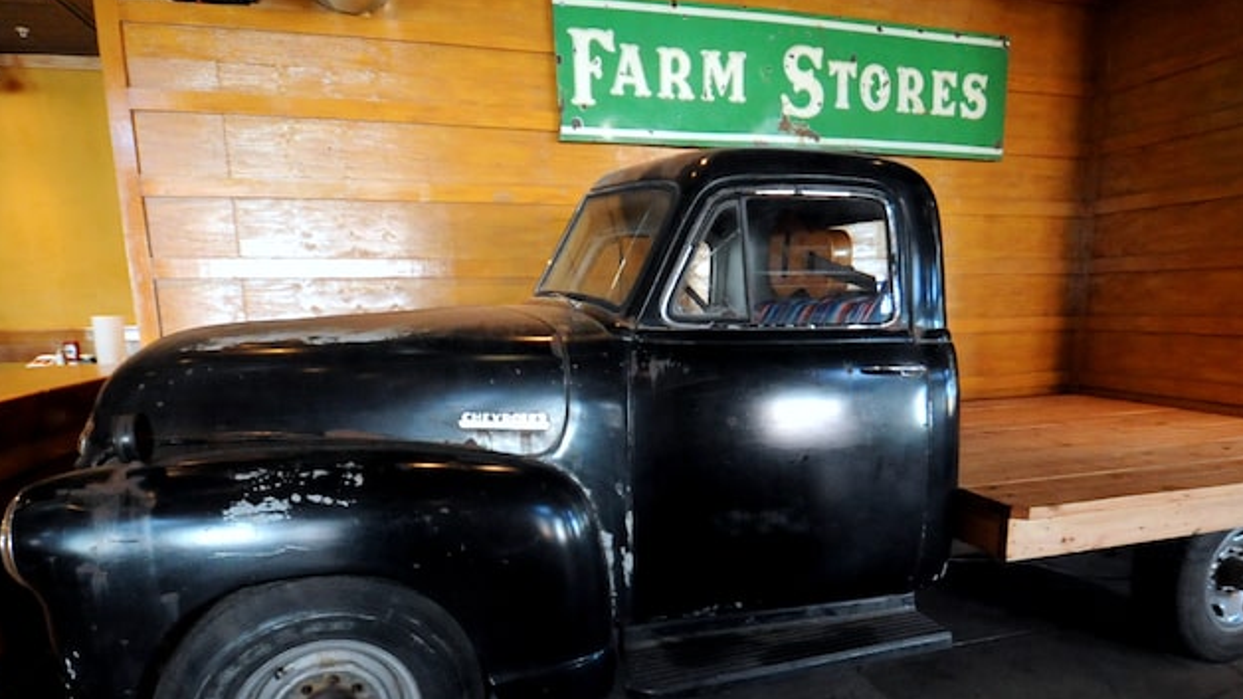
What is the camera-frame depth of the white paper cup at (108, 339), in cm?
332.8
